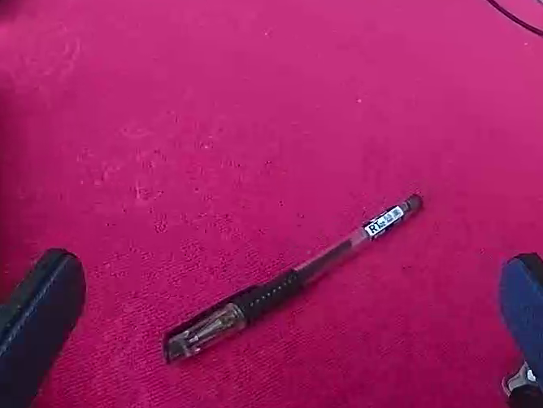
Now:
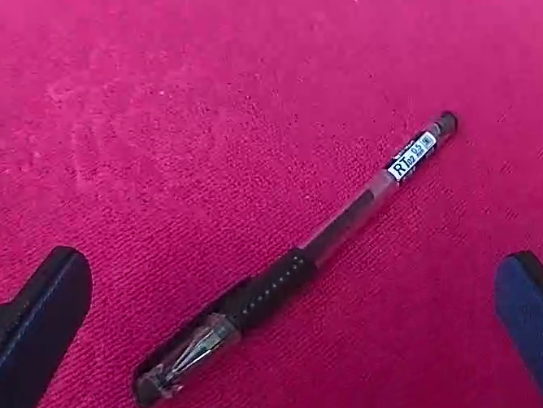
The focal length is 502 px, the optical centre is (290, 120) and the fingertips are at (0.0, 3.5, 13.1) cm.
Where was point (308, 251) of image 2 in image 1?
[300, 273]
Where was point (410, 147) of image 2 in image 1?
[383, 215]
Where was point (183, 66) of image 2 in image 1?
[222, 125]
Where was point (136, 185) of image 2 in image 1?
[181, 208]
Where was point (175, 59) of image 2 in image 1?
[216, 119]
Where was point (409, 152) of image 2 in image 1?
[382, 218]
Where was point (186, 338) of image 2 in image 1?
[206, 317]
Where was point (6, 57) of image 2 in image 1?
[84, 92]
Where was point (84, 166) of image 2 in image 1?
[142, 188]
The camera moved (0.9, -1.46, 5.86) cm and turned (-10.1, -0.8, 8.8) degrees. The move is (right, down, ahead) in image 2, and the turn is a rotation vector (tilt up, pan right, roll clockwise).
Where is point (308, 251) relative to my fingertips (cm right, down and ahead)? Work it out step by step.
Same point in image 1: (300, 273)
Lens distortion: small
Without the rotation = (300, 273) rotated by (10.1, 0.8, -8.8) degrees = (322, 177)
Disparity in y = 177 - 251 = -74 px
Pixels from centre = 177 - 120 = 57 px
Depth = (focal length * move down - pixels from centre * move ahead) / disparity = (502 * (-1.46) - 57 * 5.86) / (-74) = (-732.92 - 334.02) / (-74) = -1066.94 / (-74) = 14.4 cm
Right of the camera = (x - centre x) * depth / focal length = (308 - 290) * 14.4 / 502 = 0.5 cm
Down from the camera = (y - centre y) * depth / focal length = (251 - 120) * 14.4 / 502 = 3.8 cm
Offset = (right, down, depth) - fingertips = (0.5, 3.8, 14.4) - (0.0, 3.5, 13.1) = (0.5, 0.3, 1.3) cm
Would closing now pinch that exact spot? maybe
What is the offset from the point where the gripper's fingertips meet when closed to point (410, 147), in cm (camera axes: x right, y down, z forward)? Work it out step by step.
Same point in image 1: (383, 215)
Lens distortion: small
Without the rotation = (383, 215) rotated by (10.1, 0.8, -8.8) degrees = (395, 110)
Disparity in y = 110 - 147 = -37 px
Pixels from centre = 110 - 120 = -10 px
Depth = (focal length * move down - pixels from centre * move ahead) / disparity = (502 * (-1.46) - (-10) * 5.86) / (-37) = (-732.92 - (-58.6)) / (-37) = -674.32 / (-37) = 18.2 cm
Right of the camera = (x - centre x) * depth / focal length = (410 - 290) * 18.2 / 502 = 4.4 cm
Down from the camera = (y - centre y) * depth / focal length = (147 - 120) * 18.2 / 502 = 1.0 cm
Offset = (right, down, depth) - fingertips = (4.4, 1.0, 18.2) - (0.0, 3.5, 13.1) = (4.4, -2.5, 5.1) cm
Would closing now pinch that exact spot? no
